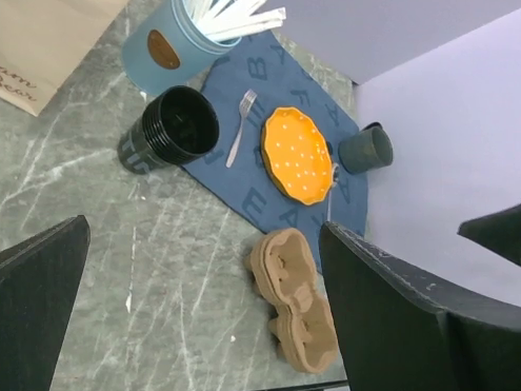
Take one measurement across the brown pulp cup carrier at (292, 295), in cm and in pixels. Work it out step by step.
Real size ~ 21.8 cm
Opposite edges: (269, 234), (321, 371)
Size in pixels = sqrt((321 - 269)**2 + (371 - 234)**2) = 147 px
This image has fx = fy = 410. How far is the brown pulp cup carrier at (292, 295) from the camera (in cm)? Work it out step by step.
Depth = focal length * real size / size in pixels = 410 * 21.8 / 147 = 60.8 cm
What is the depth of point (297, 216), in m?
0.773
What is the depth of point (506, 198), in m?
0.783
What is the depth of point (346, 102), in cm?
103.5
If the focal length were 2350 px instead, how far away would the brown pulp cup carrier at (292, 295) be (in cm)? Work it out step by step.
Depth = focal length * real size / size in pixels = 2350 * 21.8 / 147 = 348.5 cm
